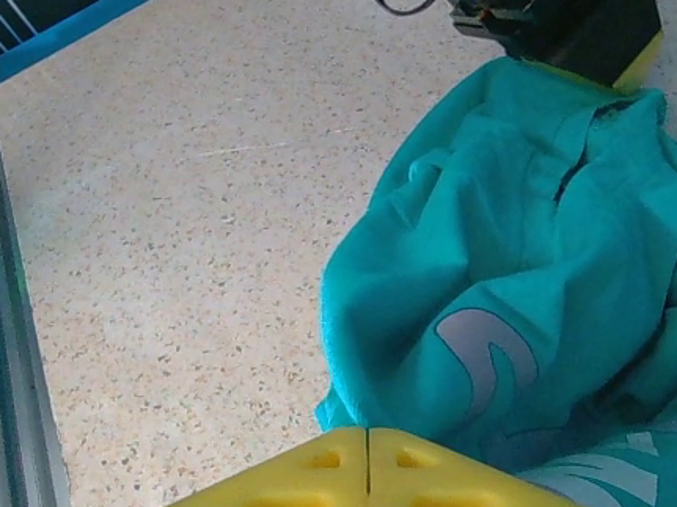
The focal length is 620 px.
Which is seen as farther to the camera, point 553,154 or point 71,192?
point 71,192

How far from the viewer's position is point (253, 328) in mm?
345

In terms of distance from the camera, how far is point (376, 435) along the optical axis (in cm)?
8.8

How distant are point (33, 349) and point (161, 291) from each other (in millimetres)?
87

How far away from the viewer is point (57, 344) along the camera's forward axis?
38.0 centimetres

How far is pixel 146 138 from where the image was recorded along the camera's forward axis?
47.5 cm

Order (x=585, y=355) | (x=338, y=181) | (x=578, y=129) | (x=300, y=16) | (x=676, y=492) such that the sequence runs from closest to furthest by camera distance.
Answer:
(x=676, y=492), (x=585, y=355), (x=578, y=129), (x=338, y=181), (x=300, y=16)

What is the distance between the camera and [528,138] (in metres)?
0.274

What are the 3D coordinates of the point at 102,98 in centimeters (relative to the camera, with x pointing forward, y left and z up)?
(52.8, 20.2, 13.4)

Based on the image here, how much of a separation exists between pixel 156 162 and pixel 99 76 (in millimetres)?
154

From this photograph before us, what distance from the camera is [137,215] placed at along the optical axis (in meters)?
0.428

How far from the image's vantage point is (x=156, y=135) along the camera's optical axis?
47.5 centimetres

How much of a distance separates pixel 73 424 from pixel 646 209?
30.7 centimetres

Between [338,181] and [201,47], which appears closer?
[338,181]

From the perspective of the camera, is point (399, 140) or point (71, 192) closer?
point (399, 140)

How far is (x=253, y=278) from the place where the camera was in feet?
1.198

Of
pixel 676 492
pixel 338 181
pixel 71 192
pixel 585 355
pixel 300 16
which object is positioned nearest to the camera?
pixel 676 492

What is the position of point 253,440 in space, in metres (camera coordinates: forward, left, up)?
(0.307, 0.041, -0.092)

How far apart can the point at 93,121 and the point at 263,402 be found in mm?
315

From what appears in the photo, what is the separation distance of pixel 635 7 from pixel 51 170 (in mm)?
425

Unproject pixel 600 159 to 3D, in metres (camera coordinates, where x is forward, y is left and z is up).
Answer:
(0.243, -0.106, 0.038)

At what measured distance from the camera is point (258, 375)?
1.074ft

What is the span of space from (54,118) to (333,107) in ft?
0.853
